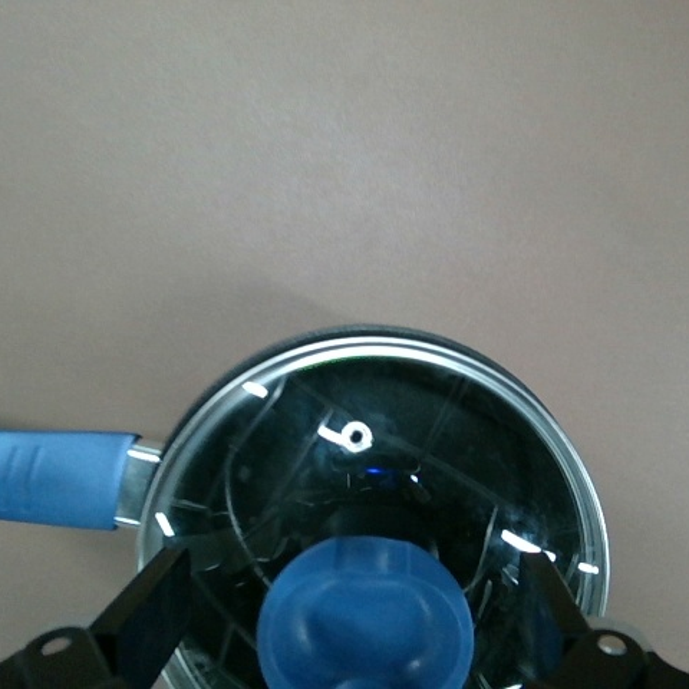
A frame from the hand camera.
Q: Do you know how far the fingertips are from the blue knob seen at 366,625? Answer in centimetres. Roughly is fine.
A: I'd put it at 2 centimetres.
